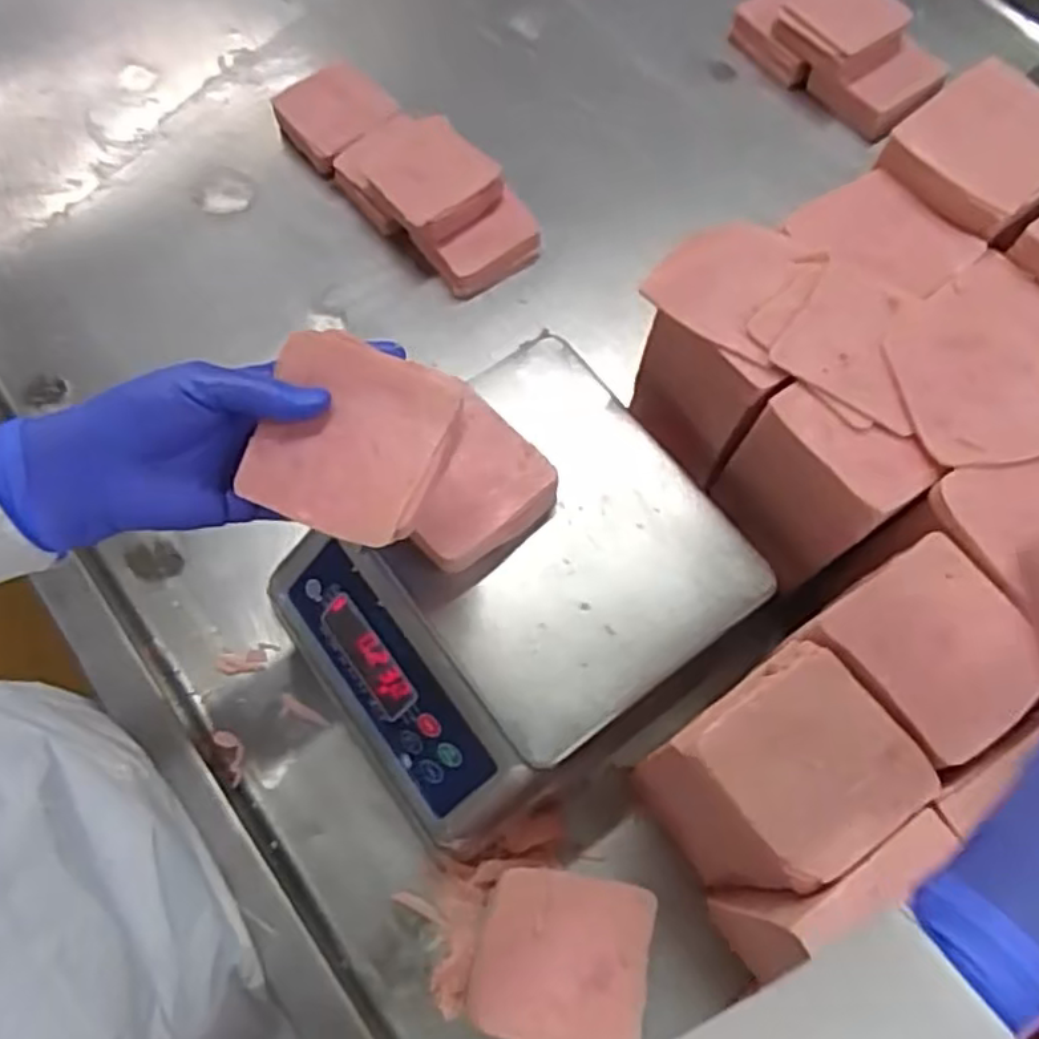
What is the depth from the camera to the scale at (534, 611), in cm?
56.1
